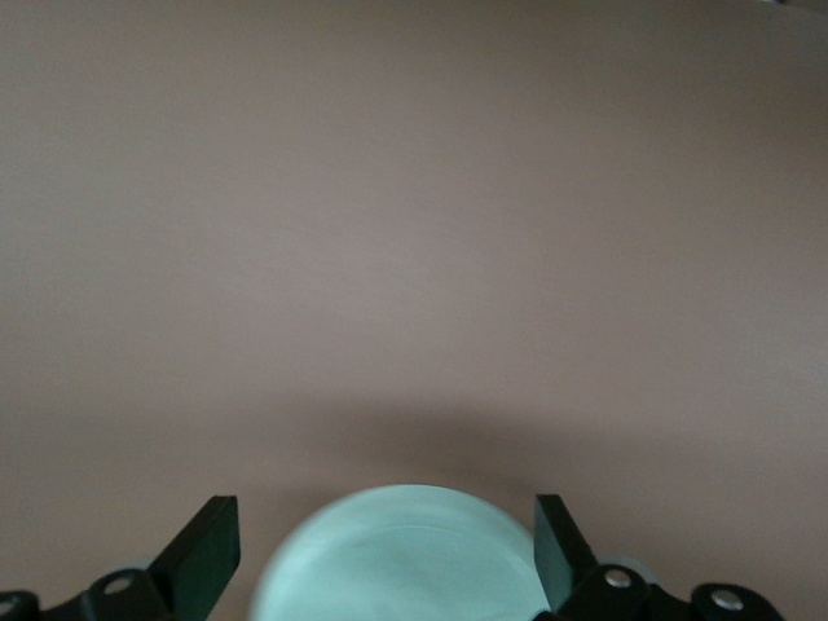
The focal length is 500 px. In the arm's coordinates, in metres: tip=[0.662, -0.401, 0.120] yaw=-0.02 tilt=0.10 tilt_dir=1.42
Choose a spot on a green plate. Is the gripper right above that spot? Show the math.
Green plate: at (400, 563)
Spot straight below the gripper: (398, 425)
Gap right in the image ≈ 0.000 m
Gap up in the image ≈ -0.075 m
Image right, in the arm's axes = (cos(yaw), sin(yaw)) = (cos(-0.02), sin(-0.02)) = (1.000, -0.020)
Image up, in the arm's axes = (-sin(yaw), cos(yaw)) = (0.020, 1.000)
Move = gap right × image right + gap up × image up = 0.000 × (1.000, -0.020) + (-0.075) × (0.020, 1.000) = (-0.002, -0.075) m
Target = tip + move = (0.662, -0.401) + (-0.002, -0.075) = (0.660, -0.476) m
Length of the move = √((-0.002)² + (-0.075)²) = 0.075 m
Lined up (within 0.02 m)? 0.075 ≥ 0.02, so no
